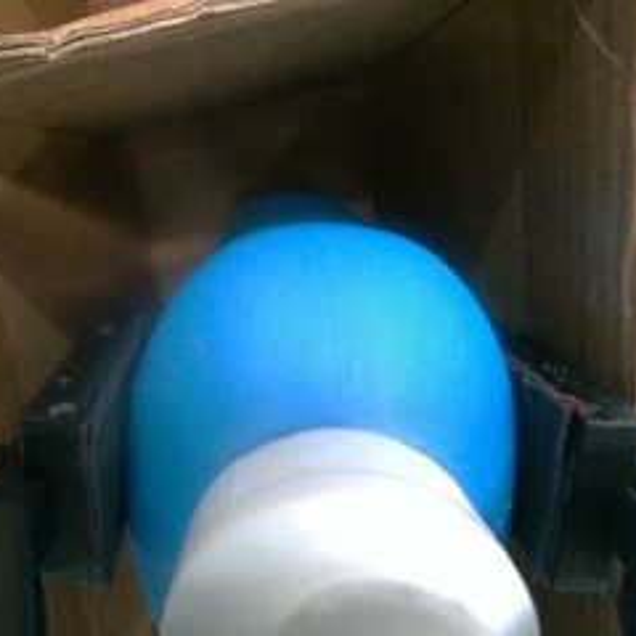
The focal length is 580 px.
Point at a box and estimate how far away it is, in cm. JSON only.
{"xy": [46, 136], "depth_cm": 13.6}
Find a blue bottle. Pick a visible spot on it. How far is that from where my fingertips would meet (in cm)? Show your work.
Where the fingertips would meet: pixel (295, 357), depth ≈ 11.4 cm
Blue bottle: pixel (321, 430), depth ≈ 6.5 cm
Ahead = object depth − fingertip depth = 6.5 − 11.4 = -4.9 cm
Right of the fingertips ≈ -0.1 cm
Down from the fingertips ≈ 0.5 cm
Total distance = √(ahead² + right² + down²) = √((-4.9)² + (-0.1)² + 0.5²) = 4.9 cm
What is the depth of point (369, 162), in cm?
21.7
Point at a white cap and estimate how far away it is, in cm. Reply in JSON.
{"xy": [343, 547], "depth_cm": 5.0}
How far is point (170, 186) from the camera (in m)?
0.229
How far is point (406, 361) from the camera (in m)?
0.069
